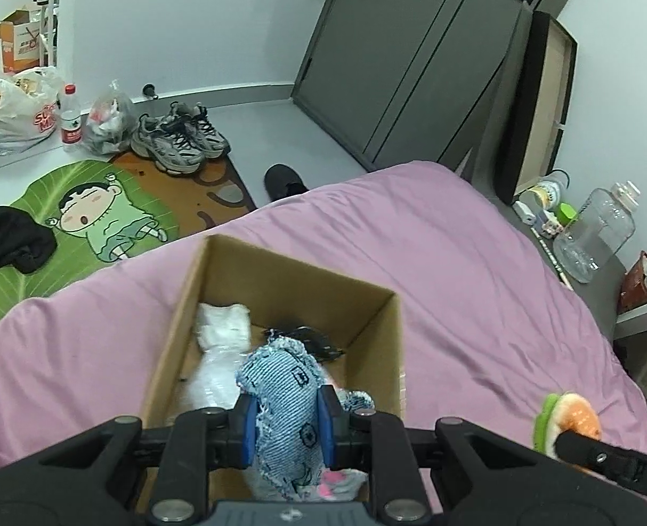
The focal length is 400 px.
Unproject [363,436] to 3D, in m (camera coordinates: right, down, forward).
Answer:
(0.011, 0.046, 0.099)

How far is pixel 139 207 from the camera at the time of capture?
37.74 inches

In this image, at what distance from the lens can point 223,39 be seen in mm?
1184

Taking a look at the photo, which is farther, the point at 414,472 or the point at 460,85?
the point at 460,85

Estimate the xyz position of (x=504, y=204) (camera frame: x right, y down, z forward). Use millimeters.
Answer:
(382, -129, 768)

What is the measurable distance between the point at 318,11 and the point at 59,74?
3.167 feet

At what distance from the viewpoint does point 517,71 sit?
62.6 centimetres

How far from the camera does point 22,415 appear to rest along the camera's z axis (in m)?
0.217

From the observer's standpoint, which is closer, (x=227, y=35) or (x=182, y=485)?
(x=182, y=485)

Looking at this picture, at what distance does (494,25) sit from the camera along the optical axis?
0.929 meters

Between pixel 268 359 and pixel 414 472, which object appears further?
pixel 268 359

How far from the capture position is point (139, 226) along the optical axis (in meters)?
0.921

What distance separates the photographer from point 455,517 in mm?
54

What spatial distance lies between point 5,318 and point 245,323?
21.8 cm

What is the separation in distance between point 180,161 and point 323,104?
0.712 metres

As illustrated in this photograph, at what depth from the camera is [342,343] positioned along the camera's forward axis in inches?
13.86

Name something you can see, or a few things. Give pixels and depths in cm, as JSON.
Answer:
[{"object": "cardboard box", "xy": [391, 349], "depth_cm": 28.0}, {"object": "denim toy", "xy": [286, 396], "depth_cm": 13.4}]

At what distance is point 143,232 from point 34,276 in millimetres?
296
